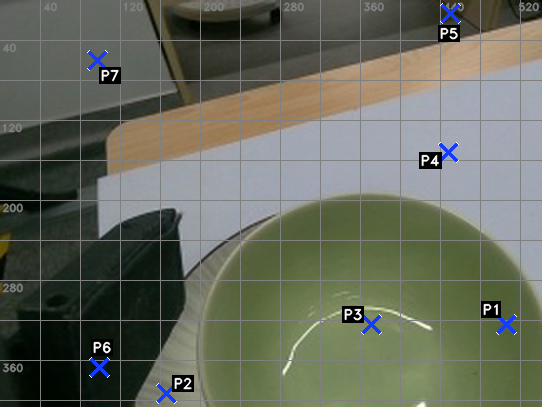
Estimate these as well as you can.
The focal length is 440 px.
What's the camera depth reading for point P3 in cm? 20.8
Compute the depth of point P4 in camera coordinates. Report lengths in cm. 30.3
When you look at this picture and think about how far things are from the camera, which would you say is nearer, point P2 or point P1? point P1
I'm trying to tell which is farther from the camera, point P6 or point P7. point P7
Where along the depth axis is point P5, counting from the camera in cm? 162.7
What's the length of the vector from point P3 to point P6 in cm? 16.2
